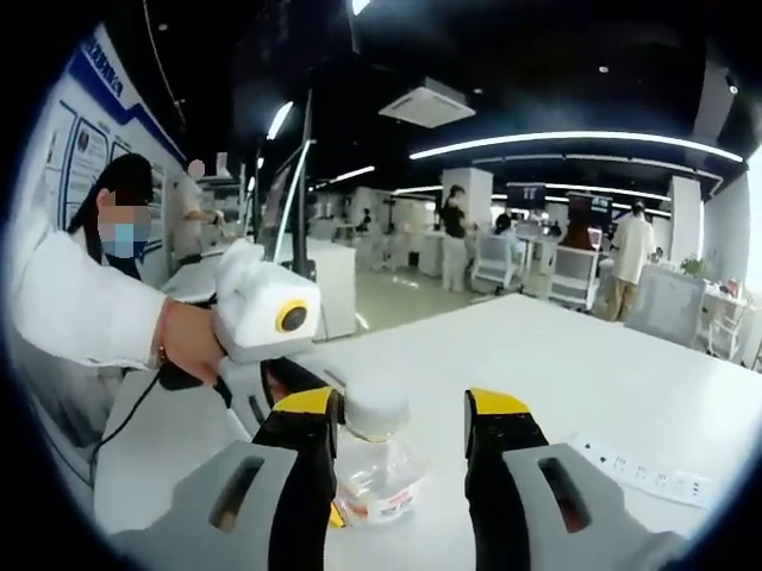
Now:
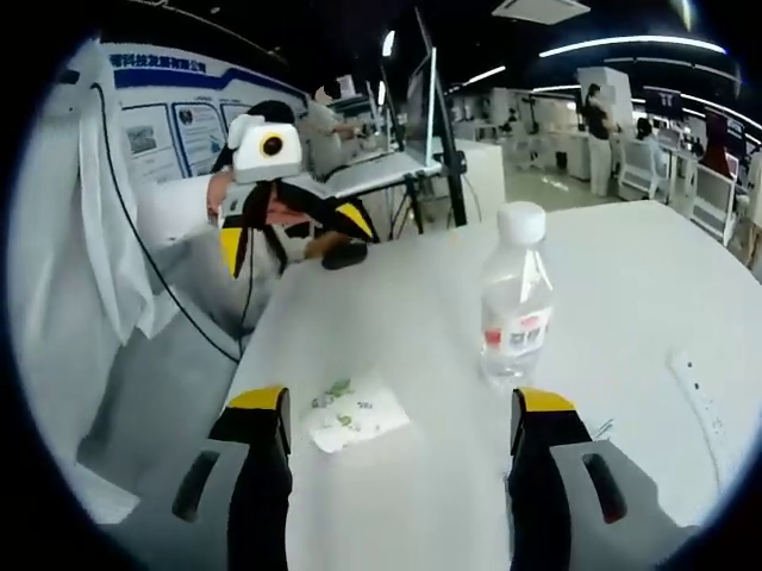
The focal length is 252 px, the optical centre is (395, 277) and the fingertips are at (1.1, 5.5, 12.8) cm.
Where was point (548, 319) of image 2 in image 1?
[420, 486]
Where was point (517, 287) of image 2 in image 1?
[381, 475]
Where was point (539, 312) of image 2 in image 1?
[409, 487]
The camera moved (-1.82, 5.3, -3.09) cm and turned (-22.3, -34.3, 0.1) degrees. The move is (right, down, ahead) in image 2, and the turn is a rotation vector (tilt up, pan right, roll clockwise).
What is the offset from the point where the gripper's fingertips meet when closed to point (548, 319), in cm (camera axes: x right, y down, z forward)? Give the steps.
Match in image 1: (420, 486)
Lens distortion: too large to triangulate
Depth by eye ≈ 16.1 cm
Right of the camera ≈ 11.4 cm
Down from the camera ≈ 3.1 cm
Offset = (right, down, depth) - fingertips = (11.4, 3.1, 16.1) - (1.1, 5.5, 12.8) = (10.3, -2.4, 3.3) cm
Is that point where the fingertips would close? no
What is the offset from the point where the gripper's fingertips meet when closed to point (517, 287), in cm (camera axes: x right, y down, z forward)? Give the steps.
Match in image 1: (381, 475)
Lens distortion: too large to triangulate
Depth by eye ≈ 15.2 cm
Right of the camera ≈ 8.0 cm
Down from the camera ≈ 0.6 cm
Offset = (right, down, depth) - fingertips = (8.0, 0.6, 15.2) - (1.1, 5.5, 12.8) = (6.9, -4.9, 2.4) cm
Is that point where the fingertips would close? no
